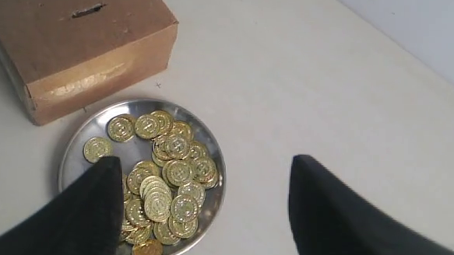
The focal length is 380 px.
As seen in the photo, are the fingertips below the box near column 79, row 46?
yes
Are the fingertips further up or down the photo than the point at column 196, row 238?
up
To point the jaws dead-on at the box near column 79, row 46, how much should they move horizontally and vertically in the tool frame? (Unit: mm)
left by 139, down by 46
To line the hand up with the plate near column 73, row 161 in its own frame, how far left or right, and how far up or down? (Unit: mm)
left by 156, down by 186
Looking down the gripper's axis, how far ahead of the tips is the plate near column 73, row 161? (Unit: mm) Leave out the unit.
305
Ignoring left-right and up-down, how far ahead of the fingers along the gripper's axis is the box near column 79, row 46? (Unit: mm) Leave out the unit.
325
